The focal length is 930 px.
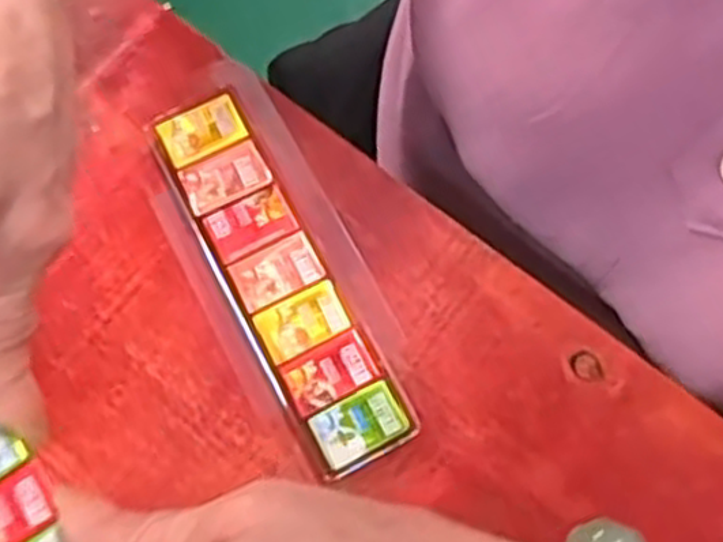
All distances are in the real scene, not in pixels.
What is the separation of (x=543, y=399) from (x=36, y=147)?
0.156 m

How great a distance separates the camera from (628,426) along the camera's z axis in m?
0.271

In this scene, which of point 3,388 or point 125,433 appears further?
point 125,433

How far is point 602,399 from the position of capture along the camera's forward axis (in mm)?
273

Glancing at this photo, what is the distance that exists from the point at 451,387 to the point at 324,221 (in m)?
0.065

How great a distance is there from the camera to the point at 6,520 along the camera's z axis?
0.761ft

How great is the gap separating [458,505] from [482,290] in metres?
0.063

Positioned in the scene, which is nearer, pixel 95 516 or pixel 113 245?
pixel 95 516

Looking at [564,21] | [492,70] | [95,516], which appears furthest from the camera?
[492,70]

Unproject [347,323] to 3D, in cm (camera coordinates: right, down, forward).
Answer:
(-0.4, 1.5, 27.4)

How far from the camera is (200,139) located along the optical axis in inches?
11.35

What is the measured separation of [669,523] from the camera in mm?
262

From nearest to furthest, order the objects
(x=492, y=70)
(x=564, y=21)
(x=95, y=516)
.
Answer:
1. (x=95, y=516)
2. (x=564, y=21)
3. (x=492, y=70)

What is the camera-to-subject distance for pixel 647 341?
11.74 inches

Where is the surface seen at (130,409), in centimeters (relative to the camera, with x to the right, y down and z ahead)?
(-6.8, 4.0, 27.8)

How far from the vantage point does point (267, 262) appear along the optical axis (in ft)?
0.914

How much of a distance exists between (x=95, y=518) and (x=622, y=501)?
0.143 metres

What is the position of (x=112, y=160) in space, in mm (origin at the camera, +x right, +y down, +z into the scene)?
(-79, -35, 297)

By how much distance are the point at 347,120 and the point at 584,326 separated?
9.02 inches

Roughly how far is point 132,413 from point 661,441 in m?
0.155

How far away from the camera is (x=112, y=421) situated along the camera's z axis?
0.908 ft

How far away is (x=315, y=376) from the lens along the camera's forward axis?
0.270m

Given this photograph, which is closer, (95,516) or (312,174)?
(95,516)
